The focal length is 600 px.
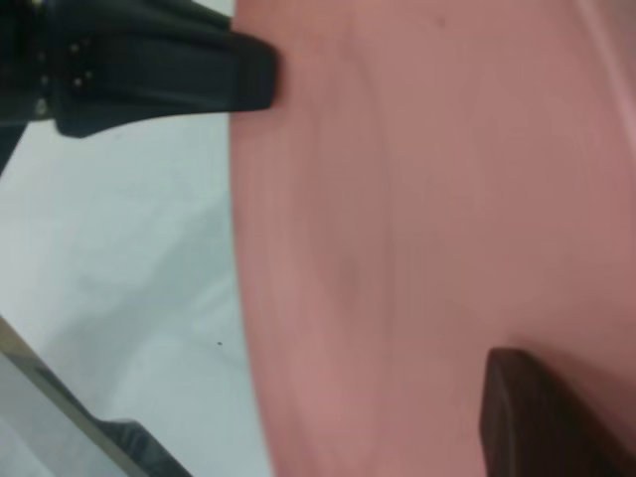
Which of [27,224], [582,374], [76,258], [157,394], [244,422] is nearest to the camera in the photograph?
[582,374]

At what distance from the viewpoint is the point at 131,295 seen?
537mm

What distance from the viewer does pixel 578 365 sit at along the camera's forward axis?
11.1 centimetres

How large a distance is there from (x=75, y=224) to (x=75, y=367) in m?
0.154

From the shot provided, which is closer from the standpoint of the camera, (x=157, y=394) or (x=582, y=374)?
(x=582, y=374)

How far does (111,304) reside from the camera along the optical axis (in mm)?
548

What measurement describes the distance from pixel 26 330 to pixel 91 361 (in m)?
0.122

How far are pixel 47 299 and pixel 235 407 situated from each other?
0.923 ft

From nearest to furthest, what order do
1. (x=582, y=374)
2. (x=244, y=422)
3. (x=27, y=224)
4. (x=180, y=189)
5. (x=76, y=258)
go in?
(x=582, y=374), (x=244, y=422), (x=180, y=189), (x=76, y=258), (x=27, y=224)

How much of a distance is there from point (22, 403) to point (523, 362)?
71.4 cm

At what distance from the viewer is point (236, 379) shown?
1.446 ft

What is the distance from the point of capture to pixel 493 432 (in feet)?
0.380

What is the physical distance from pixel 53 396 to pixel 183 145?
0.344 meters

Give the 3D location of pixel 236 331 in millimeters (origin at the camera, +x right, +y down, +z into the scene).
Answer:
(-58, 66, 455)

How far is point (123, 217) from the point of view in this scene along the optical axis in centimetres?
57.8

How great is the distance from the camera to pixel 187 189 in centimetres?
53.1

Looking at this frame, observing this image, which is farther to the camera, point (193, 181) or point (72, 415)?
point (72, 415)

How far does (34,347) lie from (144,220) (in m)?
0.167

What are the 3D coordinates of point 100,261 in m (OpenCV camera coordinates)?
(-0.201, 0.017, 0.576)

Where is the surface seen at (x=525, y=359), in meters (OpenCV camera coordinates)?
(0.041, 0.022, 0.118)

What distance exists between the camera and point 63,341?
1.869ft

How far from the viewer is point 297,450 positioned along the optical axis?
0.829 feet

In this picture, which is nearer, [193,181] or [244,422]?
[244,422]
